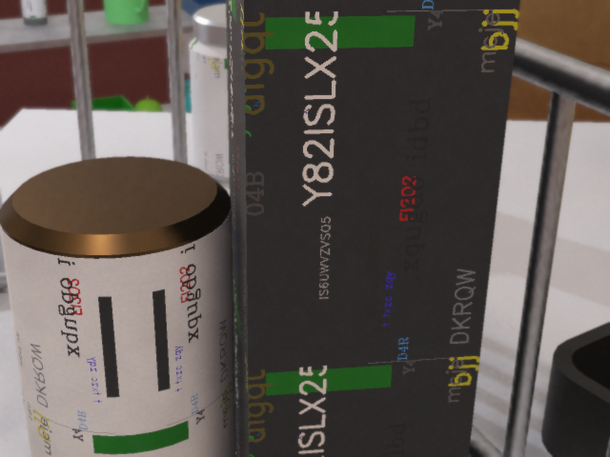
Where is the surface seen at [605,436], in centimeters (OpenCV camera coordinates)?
(10.6, 7.4, 32.8)

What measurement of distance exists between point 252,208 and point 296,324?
0.038 m

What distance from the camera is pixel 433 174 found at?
9.64 inches

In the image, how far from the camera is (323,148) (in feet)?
0.779

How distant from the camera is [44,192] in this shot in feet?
0.875

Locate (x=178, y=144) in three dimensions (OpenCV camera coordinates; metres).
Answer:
(-0.064, -0.043, 0.469)

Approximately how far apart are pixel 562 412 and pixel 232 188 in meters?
0.150

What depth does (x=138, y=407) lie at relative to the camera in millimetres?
262

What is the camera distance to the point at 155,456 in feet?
0.887

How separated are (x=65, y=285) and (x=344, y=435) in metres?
0.094

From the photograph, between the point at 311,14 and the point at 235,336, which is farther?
the point at 235,336

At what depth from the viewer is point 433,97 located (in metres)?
0.236

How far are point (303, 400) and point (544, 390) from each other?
0.161 m

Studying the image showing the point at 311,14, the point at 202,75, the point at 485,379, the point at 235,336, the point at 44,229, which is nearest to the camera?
the point at 311,14

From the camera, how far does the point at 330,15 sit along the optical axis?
22.3cm

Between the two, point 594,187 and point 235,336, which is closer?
point 235,336

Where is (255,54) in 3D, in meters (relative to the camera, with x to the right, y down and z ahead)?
(-0.012, -0.042, 0.225)

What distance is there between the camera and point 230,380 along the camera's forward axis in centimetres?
28.7

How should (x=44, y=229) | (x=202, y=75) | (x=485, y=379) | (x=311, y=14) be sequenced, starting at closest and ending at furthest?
(x=311, y=14) → (x=44, y=229) → (x=485, y=379) → (x=202, y=75)

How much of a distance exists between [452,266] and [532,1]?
4.822ft

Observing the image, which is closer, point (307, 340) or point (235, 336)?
point (307, 340)

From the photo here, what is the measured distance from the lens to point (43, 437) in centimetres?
27.5

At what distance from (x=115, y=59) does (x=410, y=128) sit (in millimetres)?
3213
